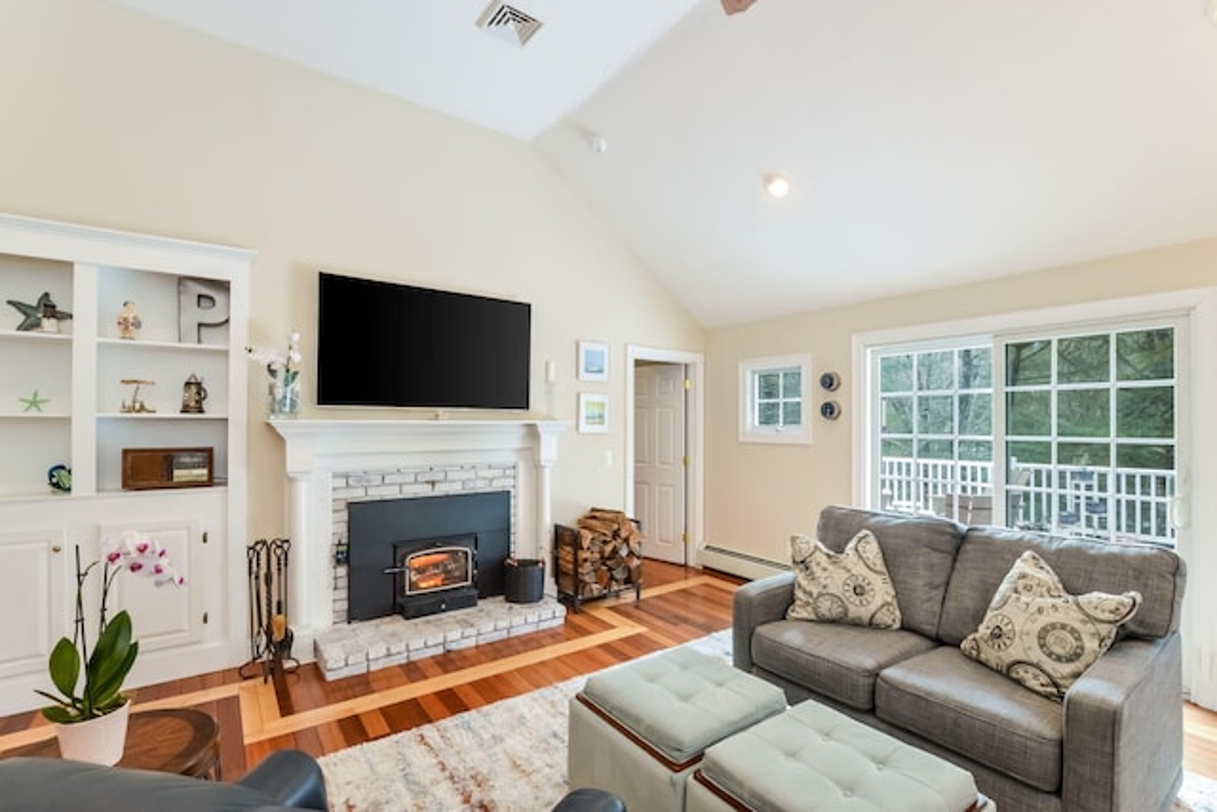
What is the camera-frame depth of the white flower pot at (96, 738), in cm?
140.6
